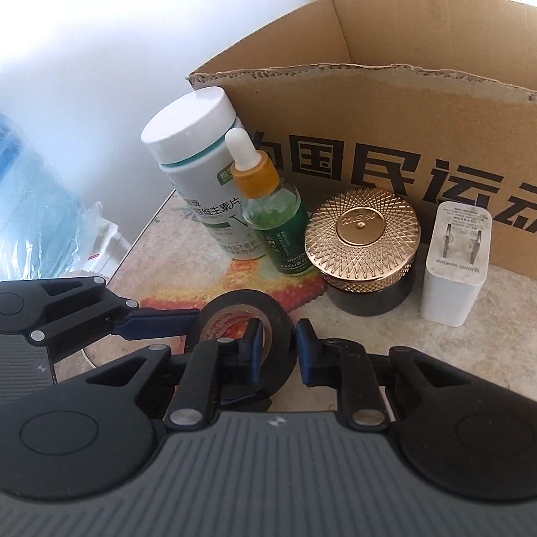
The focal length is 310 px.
The gold ribbed disc at (364, 235) appears at a camera distance of 0.140m.
The breadth of the gold ribbed disc at (364, 235) is about 0.055m.
Between the white plug at (458, 253) and the gold ribbed disc at (364, 235), the distance is 0.045m.
